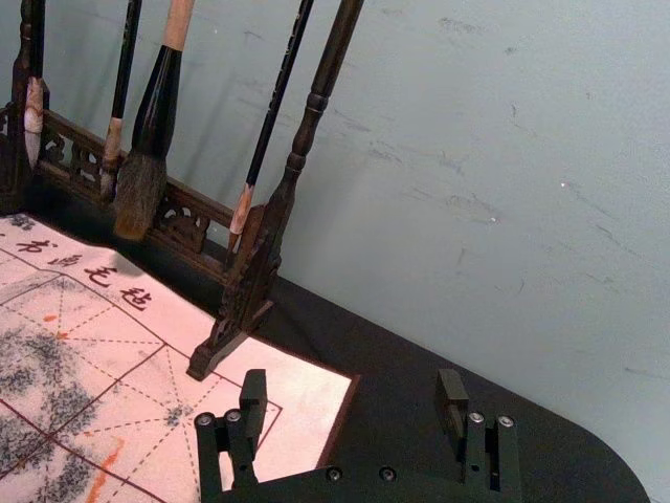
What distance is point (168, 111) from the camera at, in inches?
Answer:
approx. 11 in
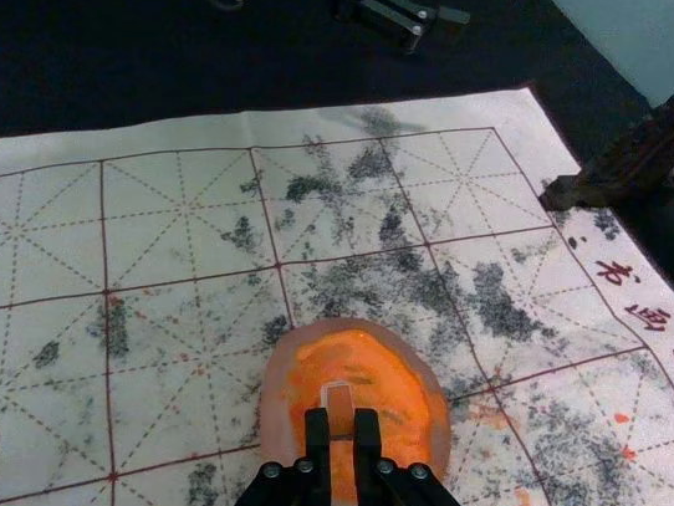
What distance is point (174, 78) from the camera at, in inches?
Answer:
approx. 15 in
